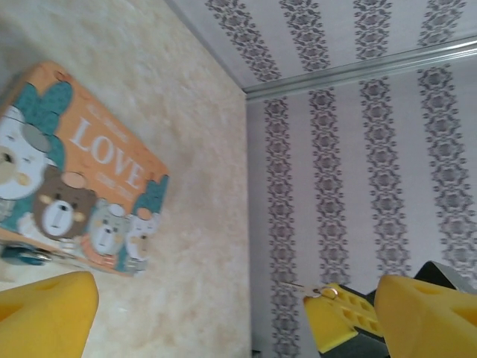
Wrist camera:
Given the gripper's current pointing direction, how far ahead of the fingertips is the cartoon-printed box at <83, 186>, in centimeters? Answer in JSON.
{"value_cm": 14.3}
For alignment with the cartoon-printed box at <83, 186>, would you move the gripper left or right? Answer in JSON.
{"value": "left"}
